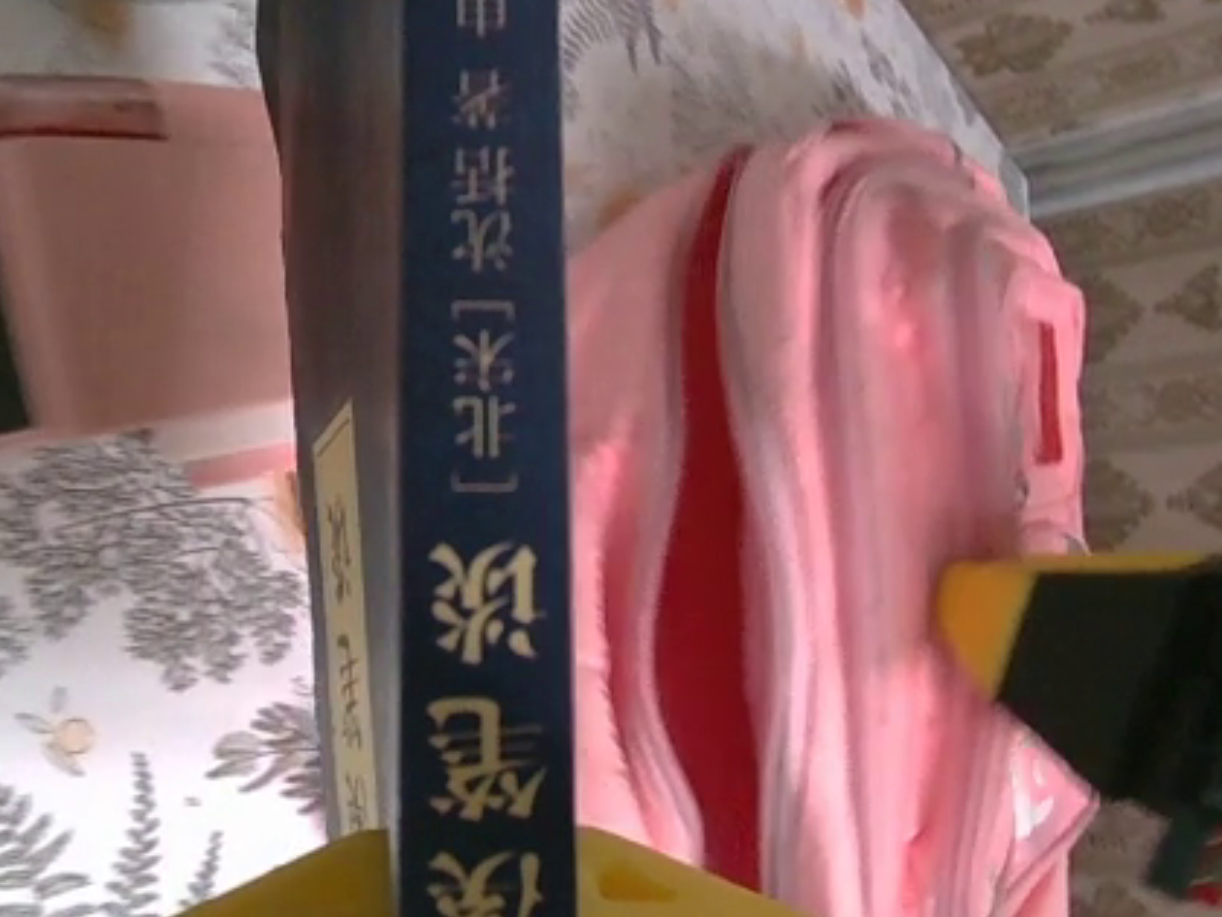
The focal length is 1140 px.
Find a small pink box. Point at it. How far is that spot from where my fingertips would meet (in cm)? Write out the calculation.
Where the fingertips would meet: at (479, 885), depth ~ 9.4 cm
Small pink box: at (77, 228), depth ~ 18.6 cm
Forward = object depth - fingertip depth = 18.6 - 9.4 = 9.2 cm
Right of the fingertips ~ -6.4 cm
Down from the fingertips ~ -7.4 cm
Total distance = sqrt(forward**2 + right**2 + down**2) = sqrt(9.2**2 + (-6.4)**2 + (-7.4)**2) = 13.4 cm
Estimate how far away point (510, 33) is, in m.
0.064
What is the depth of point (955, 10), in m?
0.714
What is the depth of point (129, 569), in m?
0.248
